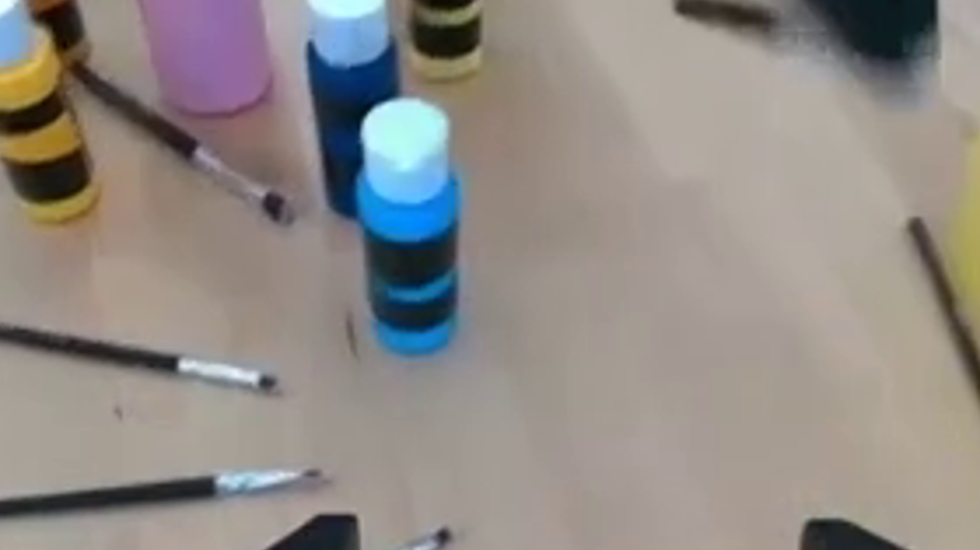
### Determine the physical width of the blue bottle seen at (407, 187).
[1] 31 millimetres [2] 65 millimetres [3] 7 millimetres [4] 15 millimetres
[1]

